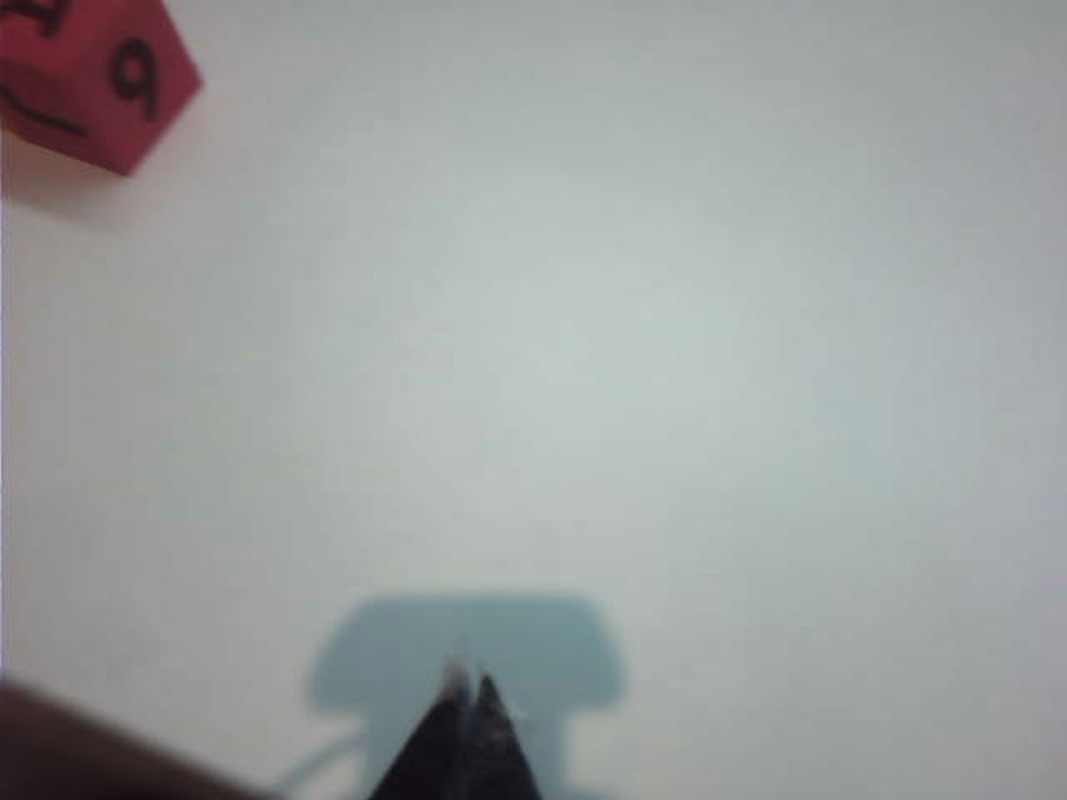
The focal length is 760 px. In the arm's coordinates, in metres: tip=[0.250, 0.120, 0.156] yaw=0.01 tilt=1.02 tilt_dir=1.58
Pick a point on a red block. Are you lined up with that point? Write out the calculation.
Red block: at (97, 74)
Spot straight below the gripper: (508, 743)
Offset right in the image ≈ -0.145 m
Offset up in the image ≈ 0.196 m
Image right, in the arm's axes = (cos(yaw), sin(yaw)) = (cos(0.01), sin(0.01)) = (1.000, 0.010)
Image up, in the arm's axes = (-sin(yaw), cos(yaw)) = (-0.010, 1.000)
Move = offset right × image right + offset up × image up = -0.145 × (1.000, 0.010) + 0.196 × (-0.010, 1.000) = (-0.147, 0.195) m
Target = tip + move = (0.250, 0.120) + (-0.147, 0.195) = (0.103, 0.315) m
Length of the move = √((-0.147)² + 0.195²) = 0.244 m
Lined up (within 0.02 m)? 0.244 ≥ 0.02, so no
